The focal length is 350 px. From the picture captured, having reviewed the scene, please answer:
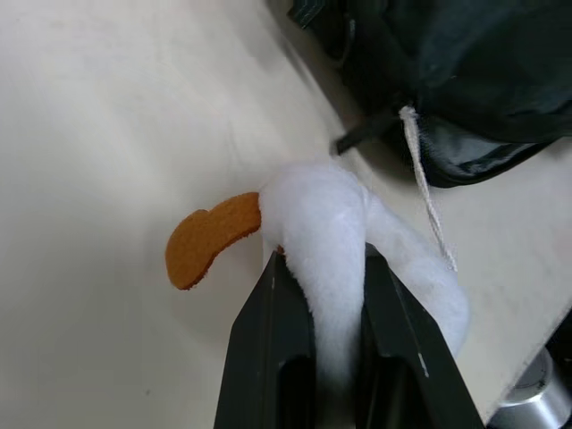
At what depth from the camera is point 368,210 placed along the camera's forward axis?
101 mm

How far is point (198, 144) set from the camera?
0.419 feet

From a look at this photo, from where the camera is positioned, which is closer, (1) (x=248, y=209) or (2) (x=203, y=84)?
(1) (x=248, y=209)

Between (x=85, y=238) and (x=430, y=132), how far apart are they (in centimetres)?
12.1

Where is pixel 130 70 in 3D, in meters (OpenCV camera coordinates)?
(-0.056, -0.051, 0.125)

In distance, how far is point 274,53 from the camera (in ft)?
0.48

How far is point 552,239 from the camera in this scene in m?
0.18

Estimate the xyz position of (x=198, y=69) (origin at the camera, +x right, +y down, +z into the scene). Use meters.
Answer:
(-0.033, -0.055, 0.134)

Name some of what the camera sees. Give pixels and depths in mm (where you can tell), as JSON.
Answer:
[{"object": "fluffy white blob", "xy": [343, 237], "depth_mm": 70}, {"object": "white cord", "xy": [427, 197]}]

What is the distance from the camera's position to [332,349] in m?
0.06

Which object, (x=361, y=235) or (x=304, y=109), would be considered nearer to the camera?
(x=361, y=235)

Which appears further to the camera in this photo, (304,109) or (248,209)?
(304,109)

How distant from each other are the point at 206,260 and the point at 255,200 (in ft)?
0.07

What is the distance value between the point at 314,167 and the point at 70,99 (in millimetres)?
89

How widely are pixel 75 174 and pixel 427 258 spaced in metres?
0.11

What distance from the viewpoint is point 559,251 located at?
18.5cm

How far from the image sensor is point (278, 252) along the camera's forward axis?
7.8cm

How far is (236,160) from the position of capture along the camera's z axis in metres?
0.13
